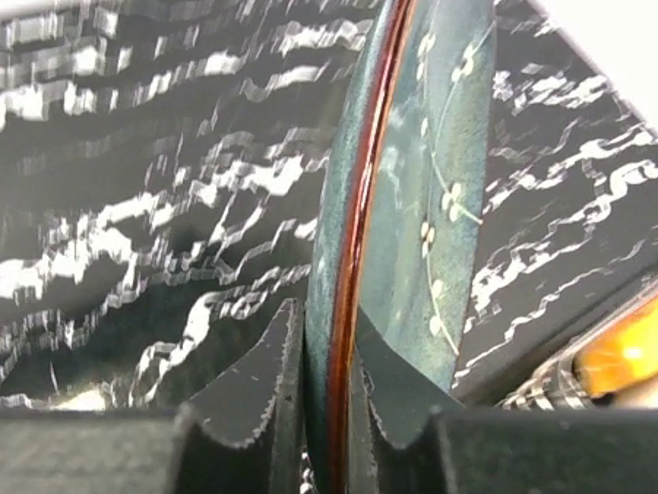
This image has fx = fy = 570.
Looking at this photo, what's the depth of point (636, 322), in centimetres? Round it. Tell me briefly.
Around 32 cm.
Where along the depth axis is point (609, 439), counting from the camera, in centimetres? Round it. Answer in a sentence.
I'd say 3 cm.
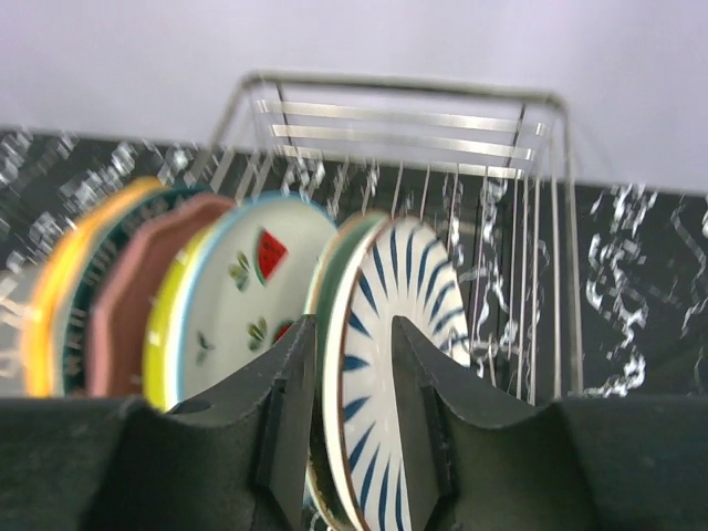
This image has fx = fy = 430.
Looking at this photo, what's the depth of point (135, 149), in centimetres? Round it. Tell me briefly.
Around 55 cm.
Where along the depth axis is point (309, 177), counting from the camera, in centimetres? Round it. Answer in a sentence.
I'd say 50 cm.
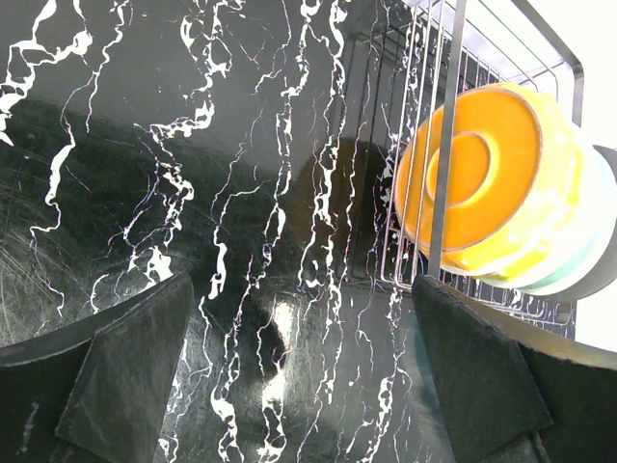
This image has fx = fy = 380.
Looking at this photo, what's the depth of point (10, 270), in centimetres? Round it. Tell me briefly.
Around 26 cm.
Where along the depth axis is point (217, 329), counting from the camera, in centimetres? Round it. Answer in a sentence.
I'd say 35 cm.
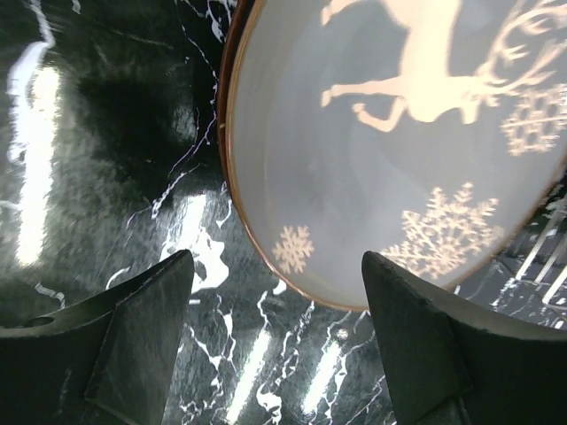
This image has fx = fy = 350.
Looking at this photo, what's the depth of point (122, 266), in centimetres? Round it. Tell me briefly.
Around 17 cm.
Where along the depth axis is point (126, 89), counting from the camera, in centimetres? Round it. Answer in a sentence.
I'd say 14 cm.
